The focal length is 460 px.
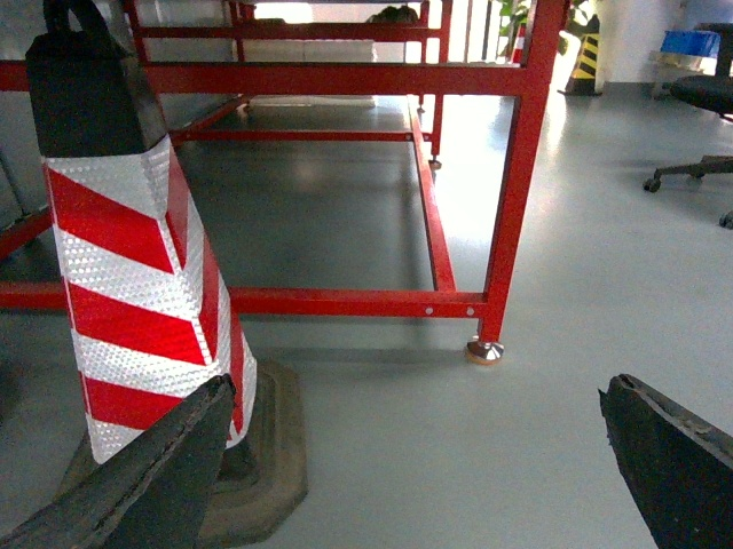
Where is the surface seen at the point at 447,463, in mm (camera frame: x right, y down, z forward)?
(117, 295, 752)

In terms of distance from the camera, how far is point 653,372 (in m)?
0.943

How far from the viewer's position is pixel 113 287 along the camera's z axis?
0.523 m

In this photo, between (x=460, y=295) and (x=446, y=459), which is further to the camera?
(x=460, y=295)

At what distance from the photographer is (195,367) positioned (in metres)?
0.583

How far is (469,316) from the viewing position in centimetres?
91.3

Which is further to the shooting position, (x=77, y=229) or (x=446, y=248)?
(x=446, y=248)

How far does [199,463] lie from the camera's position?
0.083 meters

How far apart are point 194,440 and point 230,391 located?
19 mm

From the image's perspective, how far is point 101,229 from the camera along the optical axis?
1.625 ft

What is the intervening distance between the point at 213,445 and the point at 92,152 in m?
0.486

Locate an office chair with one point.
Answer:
(692, 169)

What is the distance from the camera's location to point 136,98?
47.8 centimetres

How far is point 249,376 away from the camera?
2.463 ft

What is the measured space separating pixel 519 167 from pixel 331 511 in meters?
0.608

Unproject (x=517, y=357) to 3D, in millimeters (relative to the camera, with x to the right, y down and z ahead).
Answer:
(299, 157, 976)

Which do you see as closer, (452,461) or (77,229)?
(77,229)

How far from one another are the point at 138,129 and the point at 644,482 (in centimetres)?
52.7
